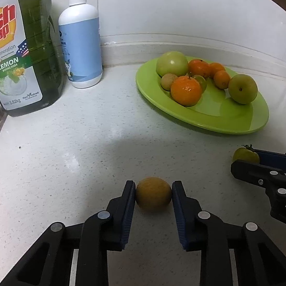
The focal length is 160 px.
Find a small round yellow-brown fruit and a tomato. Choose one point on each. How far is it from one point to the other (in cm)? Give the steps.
Small round yellow-brown fruit: at (153, 194), depth ≈ 10.7 cm
Tomato: at (245, 155), depth ≈ 13.7 cm
Gap in the image plane ≈ 9.3 cm
Depth gap = 13.7 − 10.7 = 3.0 cm
Total distance = √(gap in the image plane² + depth gap²) = √(9.3² + 3.0²) = 9.8 cm
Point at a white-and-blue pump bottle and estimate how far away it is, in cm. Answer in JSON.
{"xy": [80, 43], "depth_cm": 16.9}
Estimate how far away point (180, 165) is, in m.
0.154
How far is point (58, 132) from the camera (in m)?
0.169
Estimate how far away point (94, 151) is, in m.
0.156
